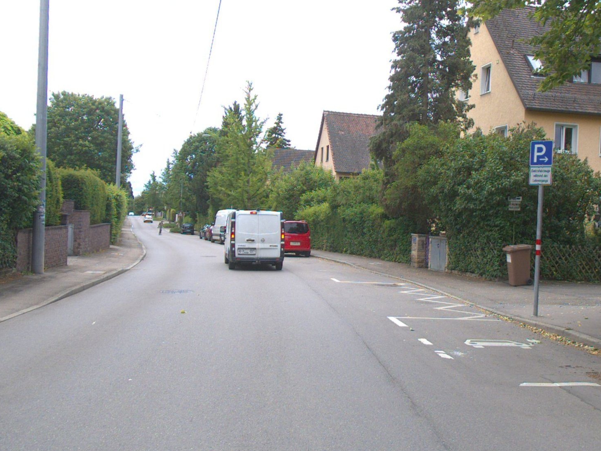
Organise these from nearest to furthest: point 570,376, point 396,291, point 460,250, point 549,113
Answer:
1. point 570,376
2. point 396,291
3. point 460,250
4. point 549,113

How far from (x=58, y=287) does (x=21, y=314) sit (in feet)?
12.6

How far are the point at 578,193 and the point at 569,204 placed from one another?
32.1 inches

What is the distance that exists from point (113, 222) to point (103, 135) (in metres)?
23.9

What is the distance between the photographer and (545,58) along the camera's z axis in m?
11.6

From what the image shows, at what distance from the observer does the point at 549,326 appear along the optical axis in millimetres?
10285

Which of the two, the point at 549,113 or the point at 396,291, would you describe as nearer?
the point at 396,291

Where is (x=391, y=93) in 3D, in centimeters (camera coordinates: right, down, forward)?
(358, -496, 2588)

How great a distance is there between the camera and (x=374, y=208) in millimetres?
29395

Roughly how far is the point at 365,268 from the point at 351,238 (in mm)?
8404

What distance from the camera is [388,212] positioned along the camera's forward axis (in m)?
27.5

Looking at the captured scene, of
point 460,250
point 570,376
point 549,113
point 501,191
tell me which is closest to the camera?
point 570,376

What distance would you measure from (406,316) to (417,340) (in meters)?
2.81

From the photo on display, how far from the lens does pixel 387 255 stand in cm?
2818

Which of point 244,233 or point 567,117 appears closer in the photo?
point 244,233

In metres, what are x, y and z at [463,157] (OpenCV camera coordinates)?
(4.98, -1.98, 20.13)

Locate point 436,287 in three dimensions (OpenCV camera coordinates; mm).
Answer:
(3565, 1547, 17336)

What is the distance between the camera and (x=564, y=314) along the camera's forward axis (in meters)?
12.0

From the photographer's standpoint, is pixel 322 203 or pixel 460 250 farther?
pixel 322 203

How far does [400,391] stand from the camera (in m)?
6.50

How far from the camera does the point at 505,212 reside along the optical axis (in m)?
18.8

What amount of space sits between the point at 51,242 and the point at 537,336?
14279 millimetres

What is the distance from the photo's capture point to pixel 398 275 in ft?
70.1
